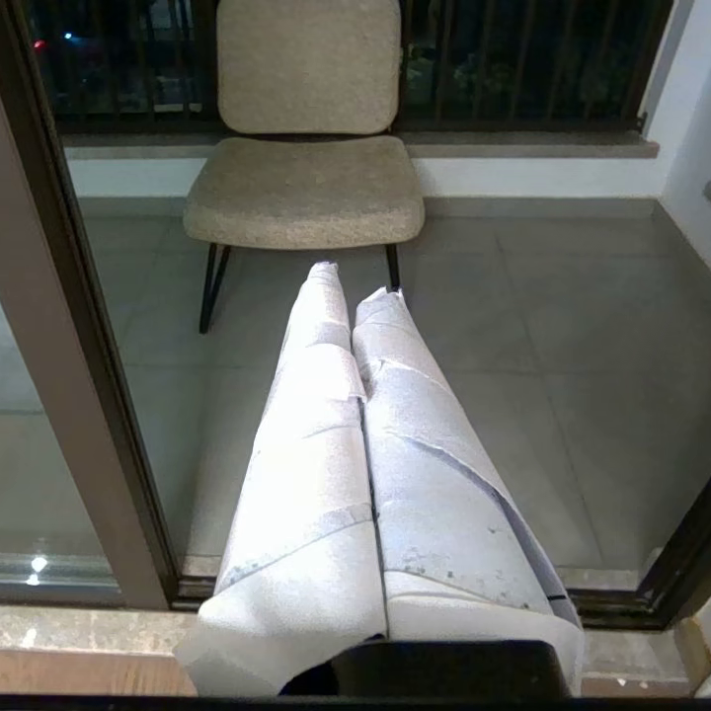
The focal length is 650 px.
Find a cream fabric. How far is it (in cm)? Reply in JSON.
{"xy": [281, 196], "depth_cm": 175.1}
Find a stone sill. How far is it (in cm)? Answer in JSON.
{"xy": [123, 146], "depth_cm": 231.0}
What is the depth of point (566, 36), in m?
2.042
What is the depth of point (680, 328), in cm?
181.3
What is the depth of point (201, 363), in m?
1.844
